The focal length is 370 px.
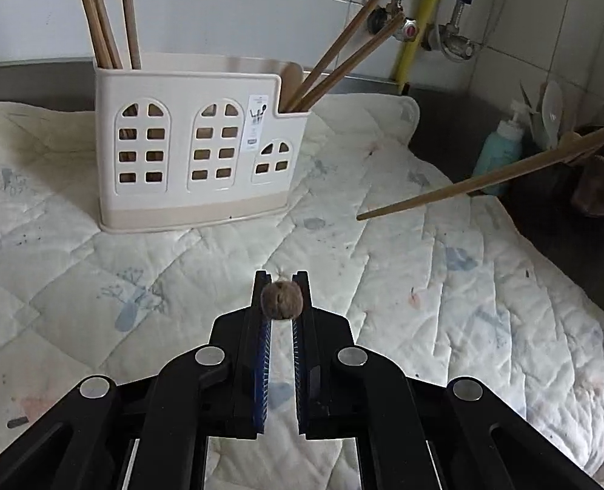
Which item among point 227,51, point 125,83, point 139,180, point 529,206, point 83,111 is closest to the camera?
point 125,83

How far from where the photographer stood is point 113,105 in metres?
0.231

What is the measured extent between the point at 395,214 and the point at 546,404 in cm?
26.9

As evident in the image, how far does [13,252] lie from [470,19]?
0.752 meters

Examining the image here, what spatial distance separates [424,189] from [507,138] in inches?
7.14

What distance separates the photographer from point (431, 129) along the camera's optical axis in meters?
0.632

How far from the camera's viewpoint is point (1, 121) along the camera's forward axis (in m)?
0.300

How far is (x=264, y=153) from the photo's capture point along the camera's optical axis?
327 millimetres

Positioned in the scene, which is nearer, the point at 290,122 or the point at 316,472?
the point at 316,472

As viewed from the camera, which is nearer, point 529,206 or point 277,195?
point 277,195

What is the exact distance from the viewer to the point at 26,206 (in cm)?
28.2

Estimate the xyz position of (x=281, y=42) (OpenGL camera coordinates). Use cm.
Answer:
(-2.5, 26.6, -44.1)

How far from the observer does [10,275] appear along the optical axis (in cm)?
22.2

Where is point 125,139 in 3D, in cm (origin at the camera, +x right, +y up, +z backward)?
(-13.5, 7.8, -25.4)

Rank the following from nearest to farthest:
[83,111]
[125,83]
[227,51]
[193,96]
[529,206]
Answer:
1. [125,83]
2. [193,96]
3. [83,111]
4. [227,51]
5. [529,206]

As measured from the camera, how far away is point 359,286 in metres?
0.315

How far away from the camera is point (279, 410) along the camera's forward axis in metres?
0.210

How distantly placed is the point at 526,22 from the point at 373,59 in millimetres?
318

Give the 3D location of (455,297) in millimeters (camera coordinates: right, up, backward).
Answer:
(142, -52, -326)

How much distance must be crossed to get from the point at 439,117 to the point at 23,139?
2.152ft

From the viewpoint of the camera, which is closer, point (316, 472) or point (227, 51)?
point (316, 472)

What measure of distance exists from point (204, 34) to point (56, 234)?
0.293 m

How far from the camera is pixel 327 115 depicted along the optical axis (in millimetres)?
501
